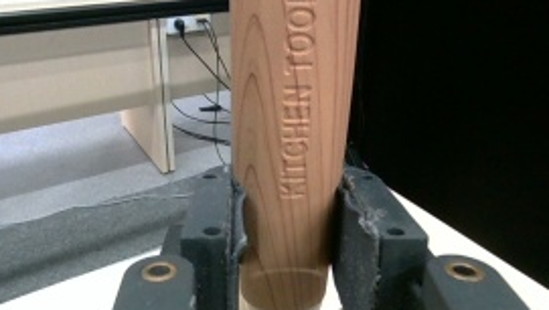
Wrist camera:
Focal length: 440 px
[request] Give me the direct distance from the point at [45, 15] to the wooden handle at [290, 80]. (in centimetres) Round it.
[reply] roughly 104 centimeters
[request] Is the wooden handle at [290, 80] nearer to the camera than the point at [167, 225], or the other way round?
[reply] The nearer one is the wooden handle at [290, 80].
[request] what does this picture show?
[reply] a robot gripper is holding an upright wooden piece with raised lettering on it, with a desk and some cables in the background.
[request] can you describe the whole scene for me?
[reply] two dark gripper jaws are closed around a smooth wooden object with visible grain, above a white surface. behind it on the left there's a pale desk on a grey floor, with black cables hanging down from a socket. the right side of the background is mostly black.
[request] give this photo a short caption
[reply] gripper holding a wooden kitchen tool
